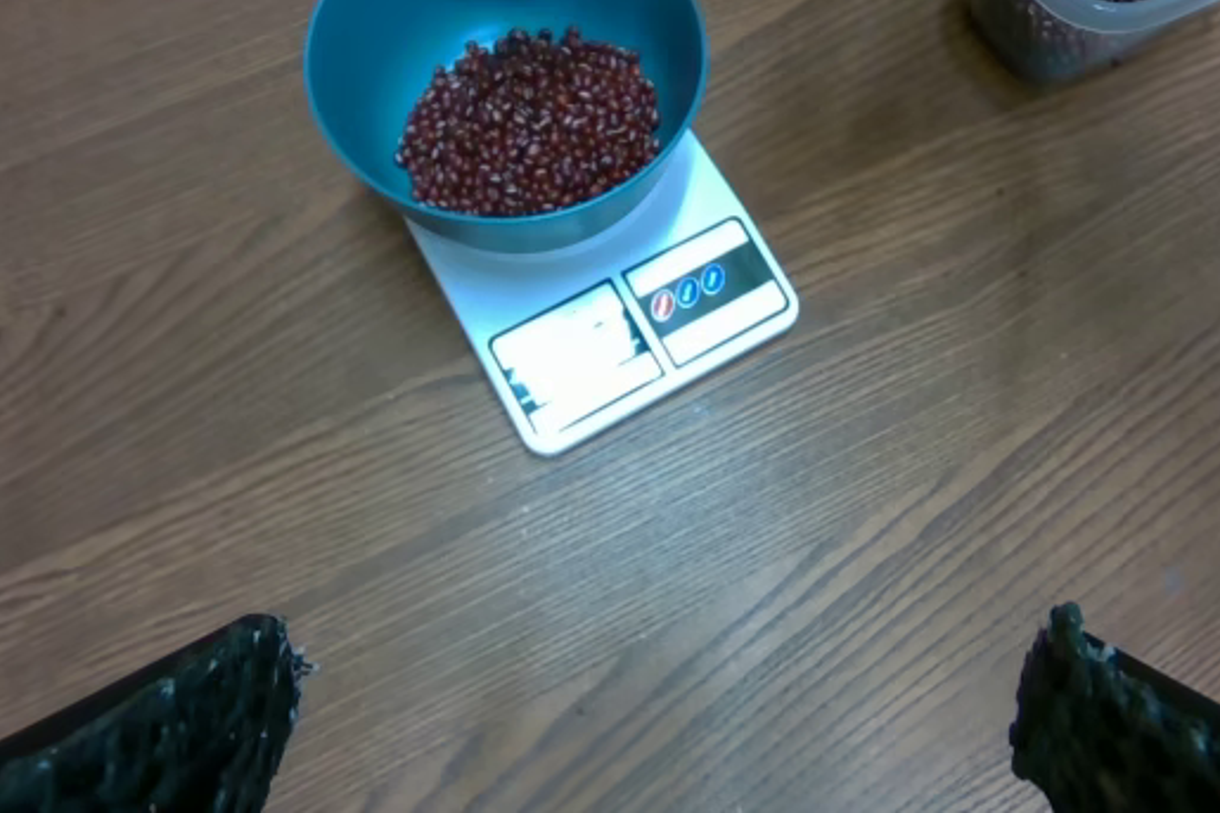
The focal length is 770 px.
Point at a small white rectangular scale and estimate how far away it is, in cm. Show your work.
Pixel: (602, 318)
Edge pixels: (471, 346), (739, 204)
Size in pixels = sqrt((739 - 471)**2 + (346 - 204)**2) = 303 px
True size ~ 15.2 cm
Distance from the camera = focal length * true size / size in pixels = 770 * 15.2 / 303 = 38.6 cm
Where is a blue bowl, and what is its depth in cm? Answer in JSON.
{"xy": [401, 8], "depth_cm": 35.6}
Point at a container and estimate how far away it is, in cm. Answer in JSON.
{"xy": [1055, 29], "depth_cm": 40.0}
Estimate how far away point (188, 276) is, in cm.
39.2
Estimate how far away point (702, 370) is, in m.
0.376
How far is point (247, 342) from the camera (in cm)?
38.3
